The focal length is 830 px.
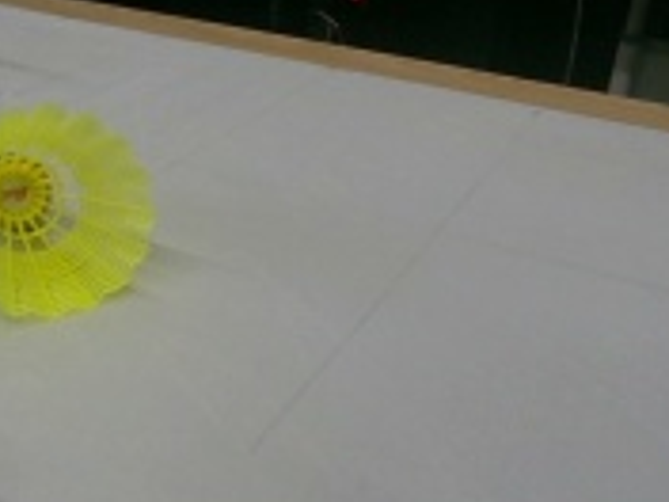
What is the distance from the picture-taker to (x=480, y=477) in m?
0.20

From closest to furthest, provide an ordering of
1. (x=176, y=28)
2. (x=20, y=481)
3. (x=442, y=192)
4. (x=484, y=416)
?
1. (x=20, y=481)
2. (x=484, y=416)
3. (x=442, y=192)
4. (x=176, y=28)

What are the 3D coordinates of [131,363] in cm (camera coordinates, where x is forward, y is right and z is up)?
(23.6, -5.9, -3.3)

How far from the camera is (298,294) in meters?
0.27

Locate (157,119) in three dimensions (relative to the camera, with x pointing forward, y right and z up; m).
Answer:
(0.395, -0.084, 0.062)

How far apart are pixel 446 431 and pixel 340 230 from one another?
0.363 feet

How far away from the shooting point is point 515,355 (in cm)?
24.9

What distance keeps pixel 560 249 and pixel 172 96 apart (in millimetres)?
215

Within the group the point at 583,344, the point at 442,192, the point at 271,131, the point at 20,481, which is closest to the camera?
the point at 20,481

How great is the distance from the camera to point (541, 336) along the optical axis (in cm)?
25.8

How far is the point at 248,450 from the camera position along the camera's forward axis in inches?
8.20

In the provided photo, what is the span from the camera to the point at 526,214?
1.081ft

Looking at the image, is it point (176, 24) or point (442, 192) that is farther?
point (176, 24)

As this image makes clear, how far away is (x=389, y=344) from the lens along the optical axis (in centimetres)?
25.1

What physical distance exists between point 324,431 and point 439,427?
31 millimetres

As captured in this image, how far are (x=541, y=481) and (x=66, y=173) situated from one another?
16.9cm

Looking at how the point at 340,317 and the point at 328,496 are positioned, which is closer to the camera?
the point at 328,496

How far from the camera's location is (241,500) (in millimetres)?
194

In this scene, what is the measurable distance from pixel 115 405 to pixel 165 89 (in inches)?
9.73

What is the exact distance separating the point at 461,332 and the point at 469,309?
1.4cm

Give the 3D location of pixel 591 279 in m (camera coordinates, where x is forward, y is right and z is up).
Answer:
(0.289, 0.089, -0.010)

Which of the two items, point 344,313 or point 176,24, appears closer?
point 344,313

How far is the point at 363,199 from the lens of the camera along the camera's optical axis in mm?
334
